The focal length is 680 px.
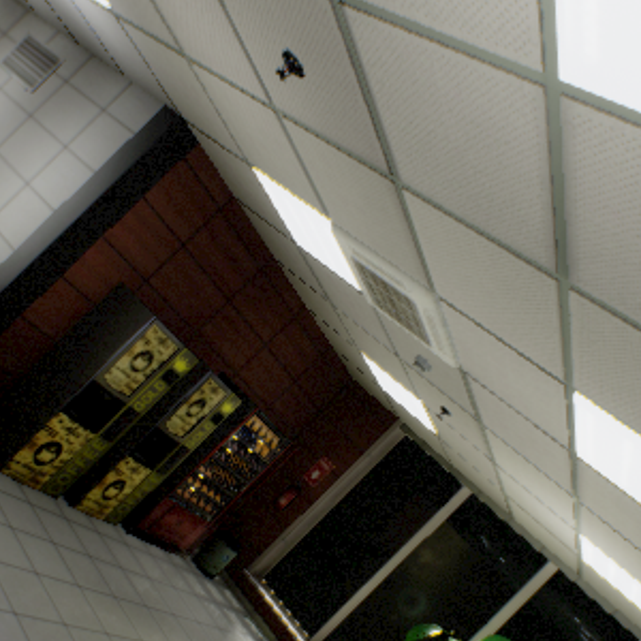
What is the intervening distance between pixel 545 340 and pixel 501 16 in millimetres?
1802

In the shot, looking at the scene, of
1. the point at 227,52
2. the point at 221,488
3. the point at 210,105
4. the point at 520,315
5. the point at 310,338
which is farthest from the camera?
the point at 310,338

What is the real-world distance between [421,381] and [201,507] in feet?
10.7

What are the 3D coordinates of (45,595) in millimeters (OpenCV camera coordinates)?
(-1975, 1977, 4588)

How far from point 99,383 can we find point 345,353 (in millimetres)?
3633

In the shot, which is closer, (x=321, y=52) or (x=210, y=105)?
(x=321, y=52)

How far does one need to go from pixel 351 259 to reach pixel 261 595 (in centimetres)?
555

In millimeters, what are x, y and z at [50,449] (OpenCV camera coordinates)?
(-2428, 1175, 5905)

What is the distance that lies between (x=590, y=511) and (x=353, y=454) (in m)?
4.48

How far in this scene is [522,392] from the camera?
435 cm

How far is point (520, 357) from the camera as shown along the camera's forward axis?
3930mm

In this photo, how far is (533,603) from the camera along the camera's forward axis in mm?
7796

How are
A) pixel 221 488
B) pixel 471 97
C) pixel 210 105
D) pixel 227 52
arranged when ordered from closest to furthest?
pixel 471 97 < pixel 227 52 < pixel 210 105 < pixel 221 488

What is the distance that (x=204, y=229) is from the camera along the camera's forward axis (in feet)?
22.3

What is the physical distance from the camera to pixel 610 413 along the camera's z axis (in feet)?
11.5

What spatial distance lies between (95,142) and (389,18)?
4.47 meters

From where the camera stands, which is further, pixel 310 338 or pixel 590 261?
pixel 310 338

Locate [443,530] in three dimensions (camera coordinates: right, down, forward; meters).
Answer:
(1.57, 2.74, 8.59)

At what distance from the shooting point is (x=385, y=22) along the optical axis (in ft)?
8.37

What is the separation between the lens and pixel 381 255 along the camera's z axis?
179 inches

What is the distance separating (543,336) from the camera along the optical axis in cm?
345

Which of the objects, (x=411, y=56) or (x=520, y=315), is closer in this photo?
(x=411, y=56)

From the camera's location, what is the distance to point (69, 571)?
5230 millimetres
